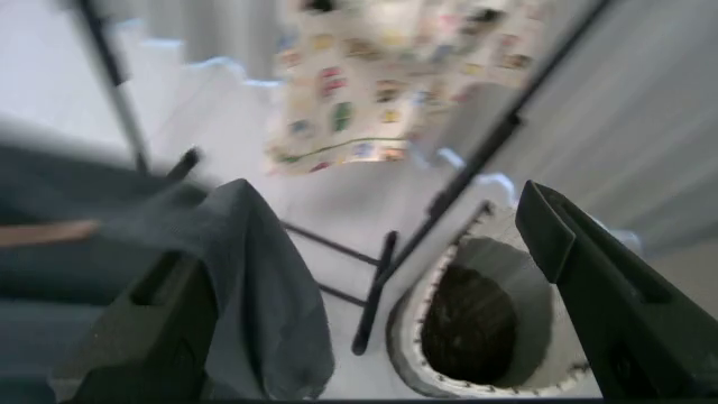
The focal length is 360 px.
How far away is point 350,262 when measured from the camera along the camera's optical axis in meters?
1.15

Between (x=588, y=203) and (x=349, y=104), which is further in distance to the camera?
(x=588, y=203)

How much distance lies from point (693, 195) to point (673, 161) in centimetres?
22.1

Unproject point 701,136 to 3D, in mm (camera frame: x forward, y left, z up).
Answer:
(1065, -1032, 189)

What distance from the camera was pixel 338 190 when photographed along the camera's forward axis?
1282mm

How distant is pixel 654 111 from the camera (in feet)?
3.43

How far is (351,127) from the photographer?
1.762 feet

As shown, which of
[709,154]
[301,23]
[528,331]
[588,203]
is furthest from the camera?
[588,203]

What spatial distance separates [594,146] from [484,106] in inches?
15.36

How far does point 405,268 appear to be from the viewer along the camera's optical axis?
1166 mm

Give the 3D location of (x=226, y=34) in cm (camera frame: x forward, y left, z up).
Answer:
(136.2, 49.3, 62.7)

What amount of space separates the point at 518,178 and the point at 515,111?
101.7 cm

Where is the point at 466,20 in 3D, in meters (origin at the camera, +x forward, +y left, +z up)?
(0.450, -0.137, 0.224)

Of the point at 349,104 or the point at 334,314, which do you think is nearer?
the point at 349,104

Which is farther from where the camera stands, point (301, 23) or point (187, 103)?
point (187, 103)

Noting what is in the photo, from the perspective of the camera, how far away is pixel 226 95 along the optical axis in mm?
1385

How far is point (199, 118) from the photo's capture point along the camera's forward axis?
1301 mm

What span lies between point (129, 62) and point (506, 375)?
1623 mm

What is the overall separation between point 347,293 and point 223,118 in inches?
30.62

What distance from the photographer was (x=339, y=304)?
3.493ft

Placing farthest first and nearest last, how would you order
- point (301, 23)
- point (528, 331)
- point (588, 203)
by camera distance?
point (588, 203), point (528, 331), point (301, 23)

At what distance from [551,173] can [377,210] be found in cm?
67.4

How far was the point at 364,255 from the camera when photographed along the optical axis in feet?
3.82
